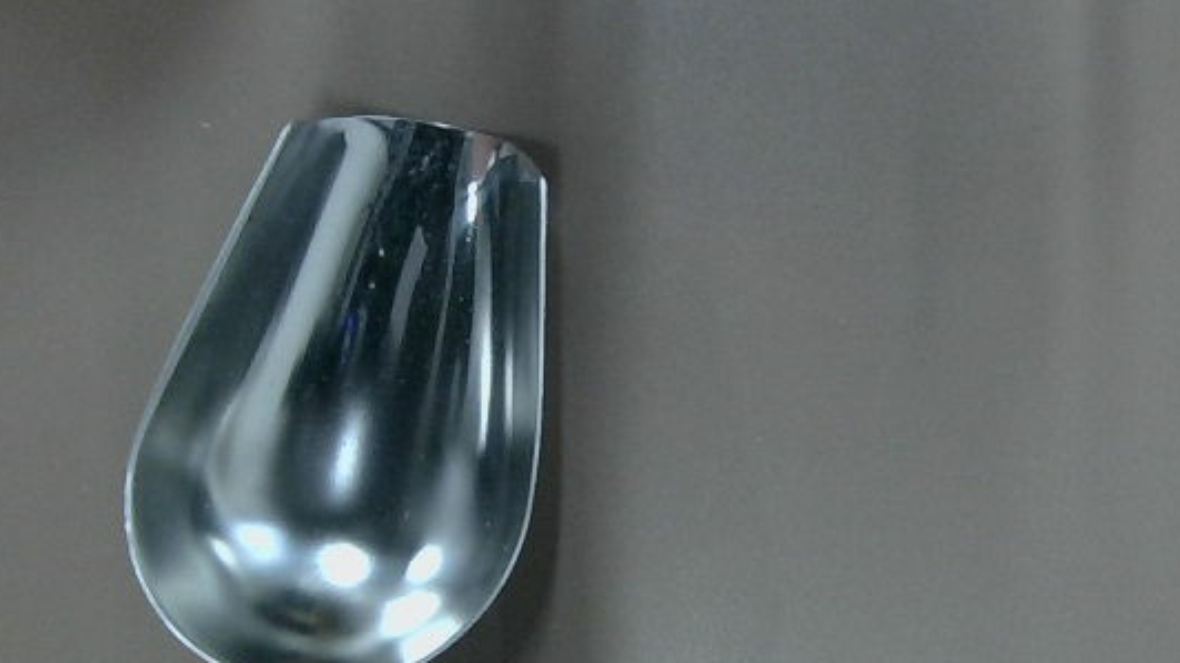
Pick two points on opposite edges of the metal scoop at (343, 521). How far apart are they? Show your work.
Real span ≈ 9.4 cm
Endpoints: (124, 493), (522, 544)
Span in the image = √((522 - 124)² + (544 - 493)²) = 401 px
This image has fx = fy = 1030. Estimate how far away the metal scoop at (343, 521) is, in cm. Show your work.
Distance from the camera = focal length · real span / span in the image = 1030 · 9.4 / 401 = 24.1 cm
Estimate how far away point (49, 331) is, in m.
0.28
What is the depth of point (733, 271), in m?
0.28
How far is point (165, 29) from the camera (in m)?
0.28
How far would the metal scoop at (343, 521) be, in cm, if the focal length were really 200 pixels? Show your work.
Distance from the camera = focal length · real span / span in the image = 200 · 9.4 / 401 = 4.7 cm
